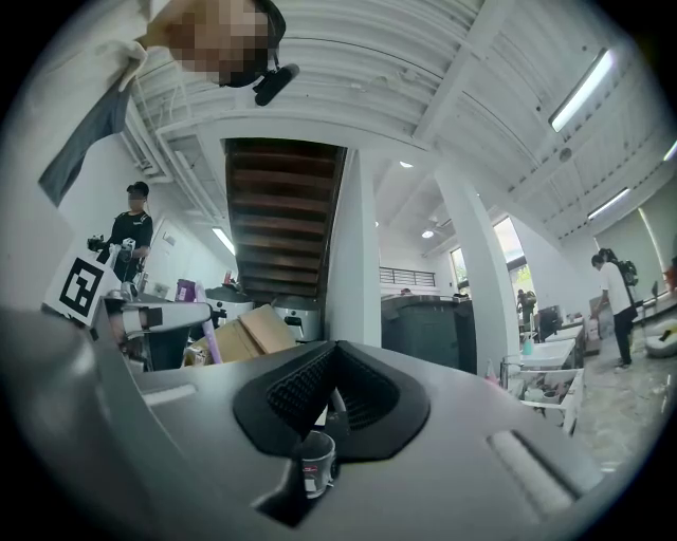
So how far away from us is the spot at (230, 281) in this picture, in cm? About 151.4 cm
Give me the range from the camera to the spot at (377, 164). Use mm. About 2814 mm
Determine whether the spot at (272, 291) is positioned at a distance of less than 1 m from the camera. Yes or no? No
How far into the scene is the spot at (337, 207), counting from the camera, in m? About 1.892 m
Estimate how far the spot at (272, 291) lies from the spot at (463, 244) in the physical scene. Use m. About 2.487 m
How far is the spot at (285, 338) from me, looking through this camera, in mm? About 666 mm
